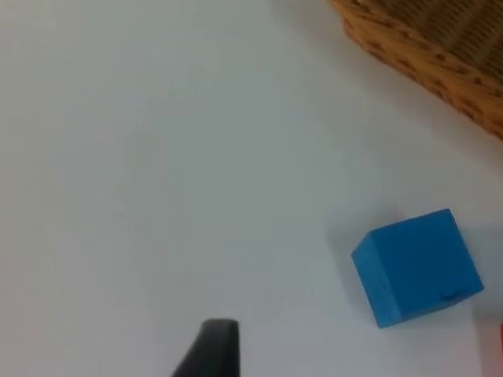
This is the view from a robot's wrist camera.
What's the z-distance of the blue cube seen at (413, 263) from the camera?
I'd say 0.367 m.
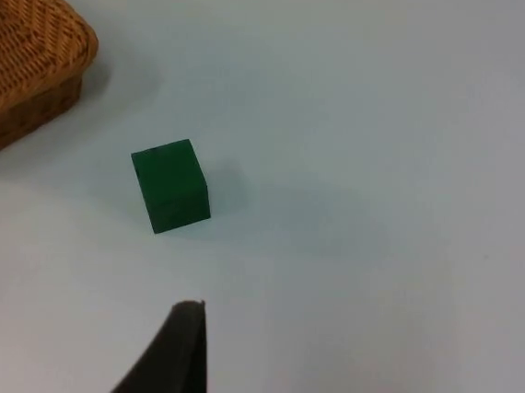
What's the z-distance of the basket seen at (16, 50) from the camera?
I'd say 0.566 m.
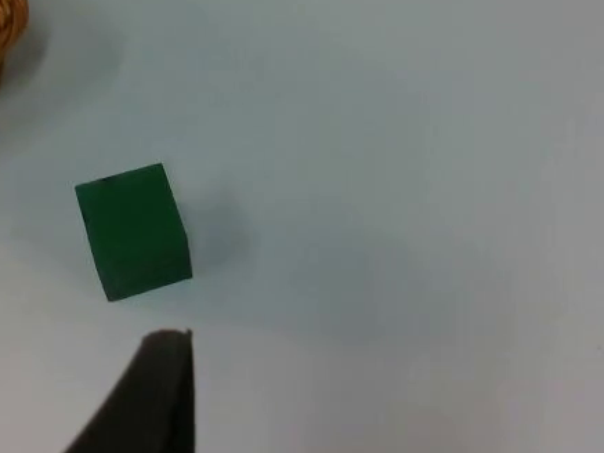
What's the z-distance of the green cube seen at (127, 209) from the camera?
I'd say 0.435 m.
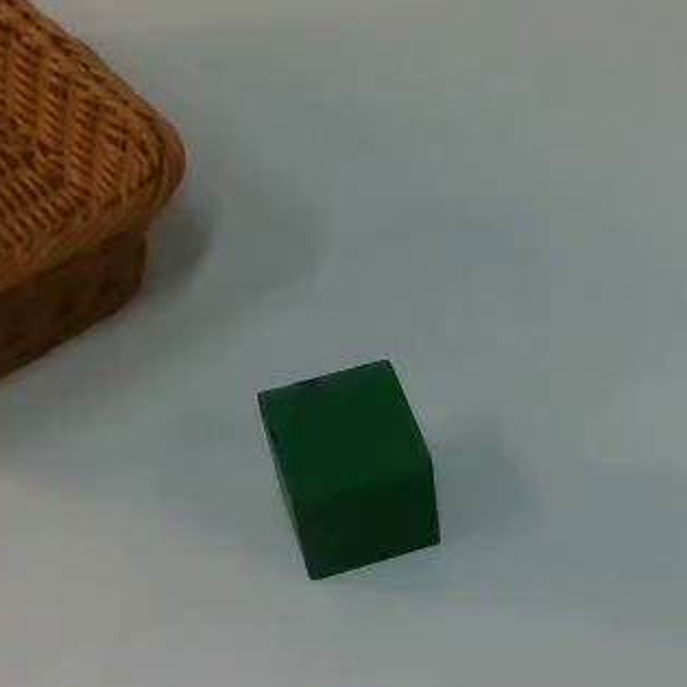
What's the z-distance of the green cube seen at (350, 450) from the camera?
I'd say 0.438 m.
